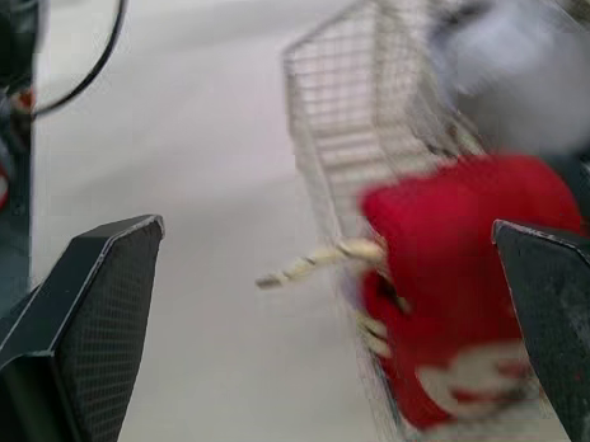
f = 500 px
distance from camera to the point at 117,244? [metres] 0.078 metres
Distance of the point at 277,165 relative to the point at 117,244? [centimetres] 33.1 centimetres
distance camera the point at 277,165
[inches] 16.0 inches
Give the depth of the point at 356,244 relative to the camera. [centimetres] 16.5 centimetres
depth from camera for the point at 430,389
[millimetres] 162 millimetres
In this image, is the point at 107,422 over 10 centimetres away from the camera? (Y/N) N
